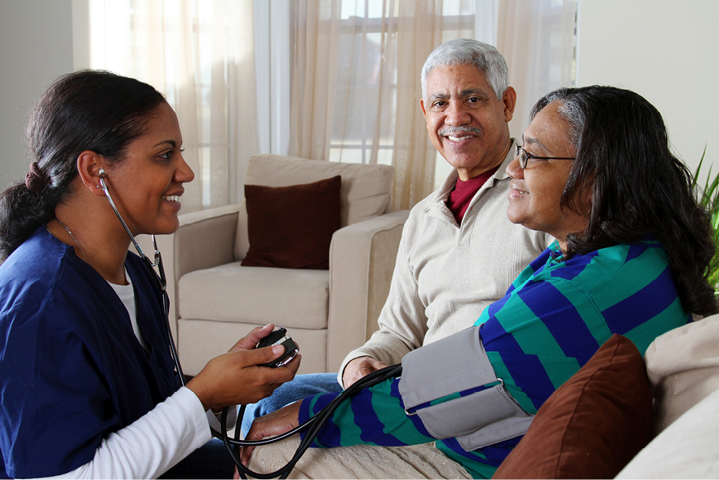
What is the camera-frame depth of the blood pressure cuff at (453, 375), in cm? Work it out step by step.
Edges: (427, 344), (489, 445)
Physical size across the view: about 16.7 cm
Size in pixels = sqrt((489 - 427)^2 + (445 - 344)^2) = 119 px
Focal length: about 580 px
Depth = focal length * physical size / size in pixels = 580 * 16.7 / 119 = 81.4 cm
